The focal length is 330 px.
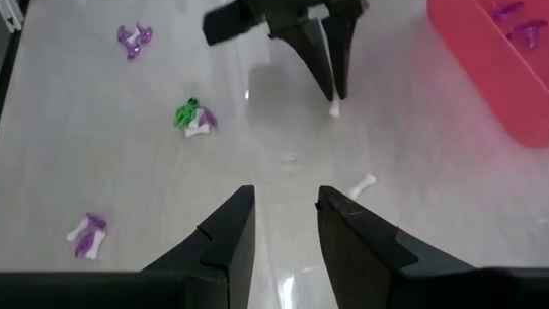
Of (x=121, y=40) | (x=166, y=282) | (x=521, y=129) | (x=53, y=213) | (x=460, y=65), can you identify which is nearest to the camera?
(x=166, y=282)

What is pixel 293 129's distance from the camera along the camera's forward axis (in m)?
0.296

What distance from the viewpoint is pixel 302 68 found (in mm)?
322

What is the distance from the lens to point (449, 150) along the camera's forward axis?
25.8cm

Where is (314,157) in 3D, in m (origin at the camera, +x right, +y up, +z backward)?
(0.033, -0.002, -0.280)

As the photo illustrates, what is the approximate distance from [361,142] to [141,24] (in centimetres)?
31.7

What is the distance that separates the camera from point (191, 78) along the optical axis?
1.144 ft

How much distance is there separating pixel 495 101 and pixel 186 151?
0.260 meters

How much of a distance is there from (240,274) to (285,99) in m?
0.254

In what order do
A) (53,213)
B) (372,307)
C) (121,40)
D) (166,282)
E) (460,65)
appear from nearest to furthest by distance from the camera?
(166,282)
(372,307)
(460,65)
(53,213)
(121,40)

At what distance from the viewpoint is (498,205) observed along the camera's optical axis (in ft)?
0.769

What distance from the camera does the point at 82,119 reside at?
14.20 inches

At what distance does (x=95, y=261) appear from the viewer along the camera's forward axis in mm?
283

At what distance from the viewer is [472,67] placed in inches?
10.48

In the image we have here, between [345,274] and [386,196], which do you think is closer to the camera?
[345,274]

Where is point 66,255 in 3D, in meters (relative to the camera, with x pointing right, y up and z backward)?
(-0.190, -0.092, -0.292)

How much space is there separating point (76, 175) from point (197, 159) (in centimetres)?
13.4

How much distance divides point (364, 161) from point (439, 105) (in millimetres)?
79

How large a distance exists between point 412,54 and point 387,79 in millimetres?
35

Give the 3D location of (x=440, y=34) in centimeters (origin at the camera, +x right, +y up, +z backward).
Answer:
(15.2, 11.0, -30.3)

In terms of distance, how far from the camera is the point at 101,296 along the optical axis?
1.30 inches

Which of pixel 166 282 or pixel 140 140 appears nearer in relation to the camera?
pixel 166 282
